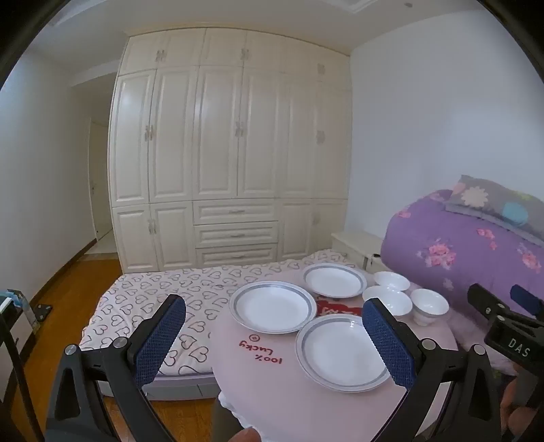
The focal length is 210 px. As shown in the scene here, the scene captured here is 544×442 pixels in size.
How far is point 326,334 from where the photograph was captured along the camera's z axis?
310mm

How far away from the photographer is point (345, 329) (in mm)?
315

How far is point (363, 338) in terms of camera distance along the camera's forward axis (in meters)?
0.292

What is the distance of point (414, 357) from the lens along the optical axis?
50 millimetres
